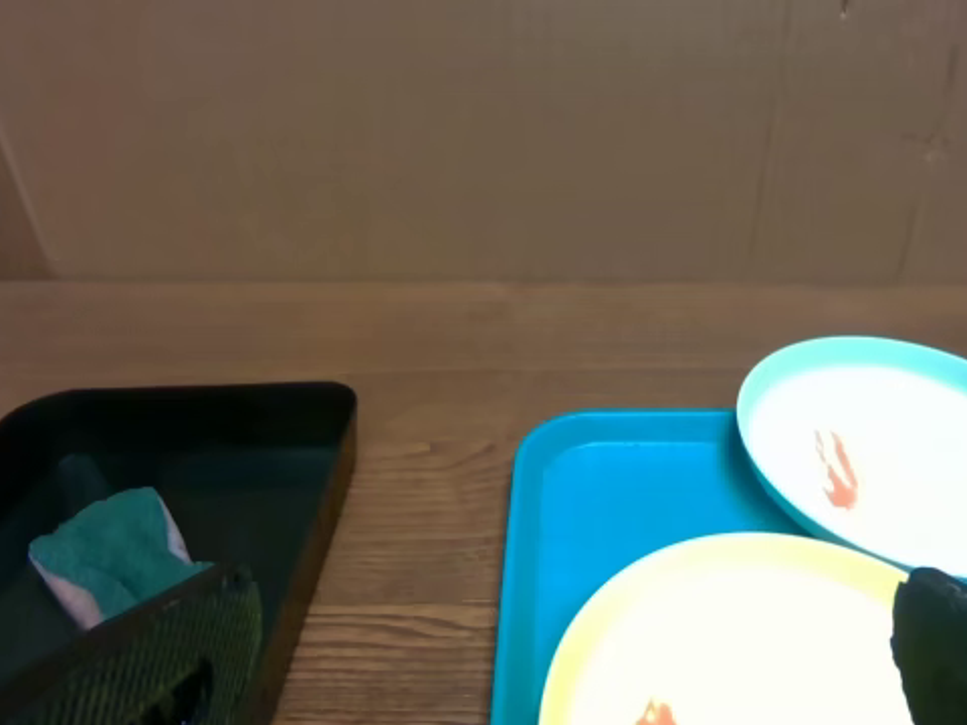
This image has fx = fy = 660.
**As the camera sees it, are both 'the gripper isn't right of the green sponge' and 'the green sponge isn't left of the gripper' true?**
No.

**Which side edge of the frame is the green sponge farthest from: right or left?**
Right.

